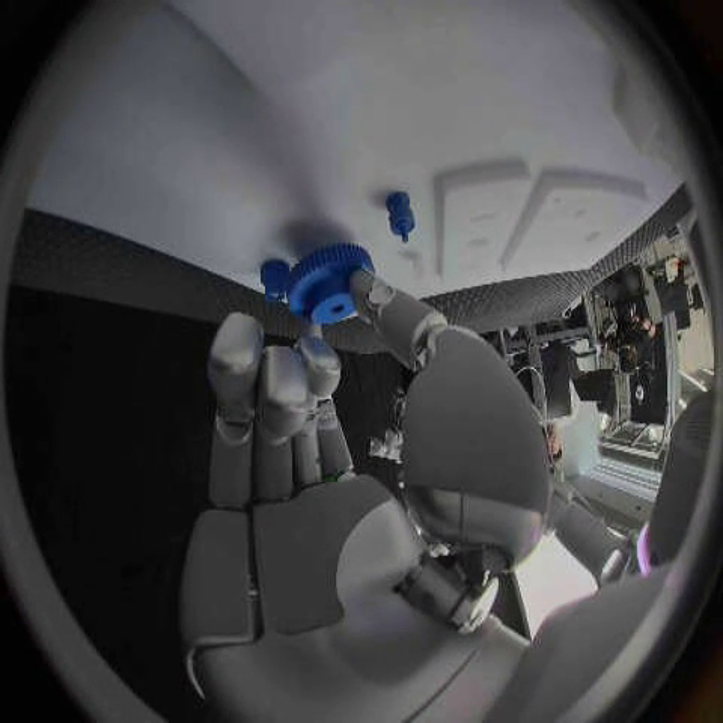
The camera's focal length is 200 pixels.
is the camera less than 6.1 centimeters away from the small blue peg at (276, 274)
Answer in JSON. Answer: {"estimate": false}
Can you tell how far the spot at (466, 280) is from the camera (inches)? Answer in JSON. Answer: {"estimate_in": 8.1}
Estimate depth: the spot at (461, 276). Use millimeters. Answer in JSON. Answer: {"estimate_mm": 192}
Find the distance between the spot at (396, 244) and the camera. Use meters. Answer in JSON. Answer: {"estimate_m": 0.140}
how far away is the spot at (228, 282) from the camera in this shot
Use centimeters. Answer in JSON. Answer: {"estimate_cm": 15.4}
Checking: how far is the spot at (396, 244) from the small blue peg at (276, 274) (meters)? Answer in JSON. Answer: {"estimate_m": 0.090}
